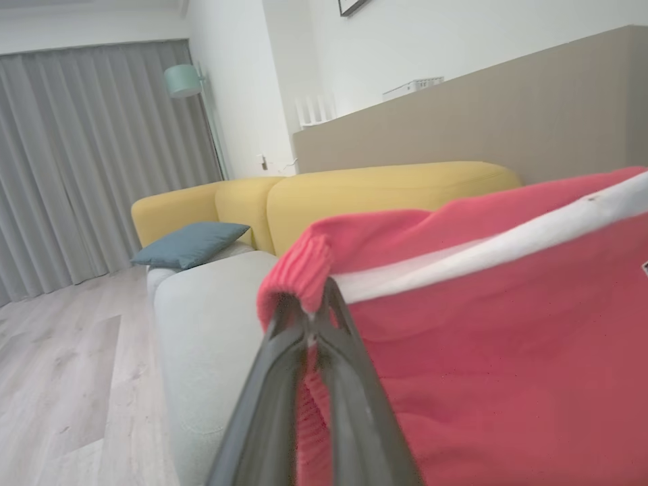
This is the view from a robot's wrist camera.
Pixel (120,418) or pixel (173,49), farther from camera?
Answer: Between pixel (173,49) and pixel (120,418), the one that lies farther from the camera is pixel (173,49).
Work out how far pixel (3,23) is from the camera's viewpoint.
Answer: Pixel (3,23) is at a depth of 2.52 m.
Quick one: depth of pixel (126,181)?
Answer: Pixel (126,181) is at a depth of 3.15 m.
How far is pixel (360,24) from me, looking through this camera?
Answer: The picture puts pixel (360,24) at a depth of 1.55 m.
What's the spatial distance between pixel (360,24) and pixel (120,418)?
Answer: The estimated distance from pixel (120,418) to pixel (360,24) is 1.92 m.
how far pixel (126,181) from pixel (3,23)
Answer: distance from pixel (126,181) to pixel (3,23) is roughly 1.55 m
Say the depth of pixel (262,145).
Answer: The z-distance from the camera to pixel (262,145) is 2.28 m.
